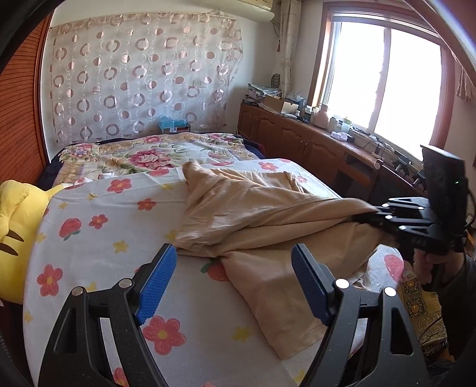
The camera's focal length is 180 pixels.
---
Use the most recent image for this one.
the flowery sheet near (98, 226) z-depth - 23 cm.
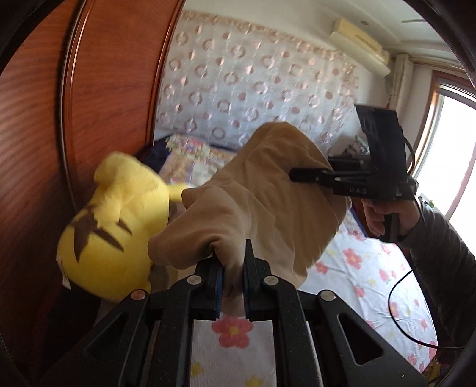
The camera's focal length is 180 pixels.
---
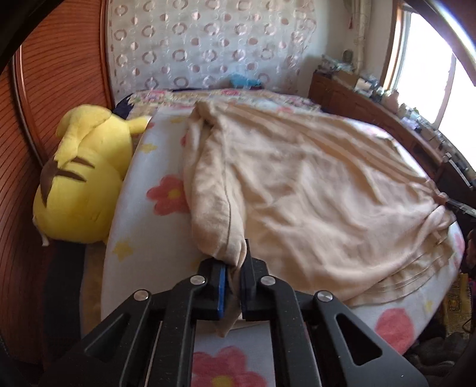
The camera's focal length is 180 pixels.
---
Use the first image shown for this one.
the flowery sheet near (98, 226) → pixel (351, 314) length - 31 cm.
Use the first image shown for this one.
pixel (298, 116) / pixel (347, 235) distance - 176 cm.
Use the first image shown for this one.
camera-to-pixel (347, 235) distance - 20 cm.
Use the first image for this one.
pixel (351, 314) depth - 5 cm.
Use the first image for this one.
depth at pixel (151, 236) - 24 cm.
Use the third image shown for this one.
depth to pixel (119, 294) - 10 cm.
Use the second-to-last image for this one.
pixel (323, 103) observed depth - 162 cm.
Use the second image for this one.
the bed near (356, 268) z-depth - 31 cm.
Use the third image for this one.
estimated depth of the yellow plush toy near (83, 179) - 28 cm.
